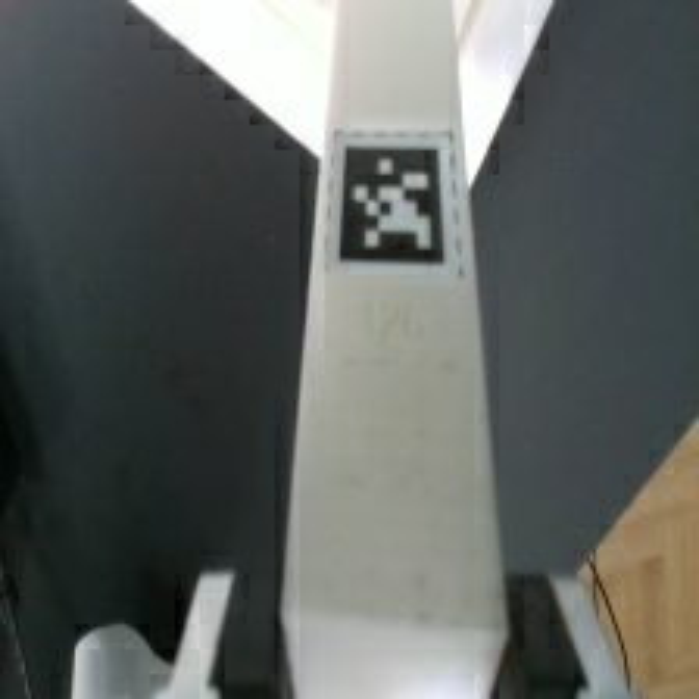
Estimate the distance between the camera and the spot at pixel <528, 176>.

223 mm

distance camera the spot at pixel <369, 385>

77 mm

What distance separates the spot at pixel <166, 666> from the camera?

387 mm

What's the depth to the spot at pixel <23, 550>?

358 mm

How far does the camera sit from the spot at pixel <10, 647>?

408 mm

What's the distance to the spot at pixel <32, 322> from the camera position?

272 mm

Work out how far the spot at pixel <29, 291> is from the camera's viewpoint.

264 mm

I'd like to know the distance between the spot at pixel <10, 647> and the spot at pixel <528, 176>.

448 mm

